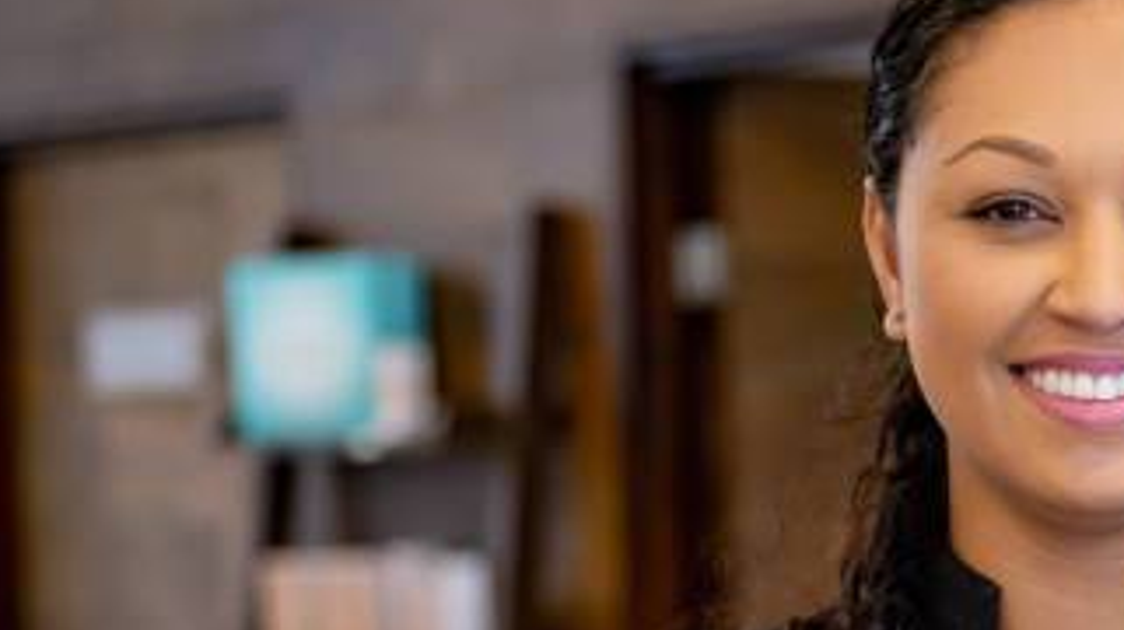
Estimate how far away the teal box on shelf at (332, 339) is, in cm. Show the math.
Opposite edges: (225, 352), (435, 352)
Physical span: about 30.3 cm
Span in the image = 435 - 225 = 210 px
Focal length: about 2600 px
Distance = focal length * physical span / span in the image = 2600 * 30.3 / 210 = 375.1 cm
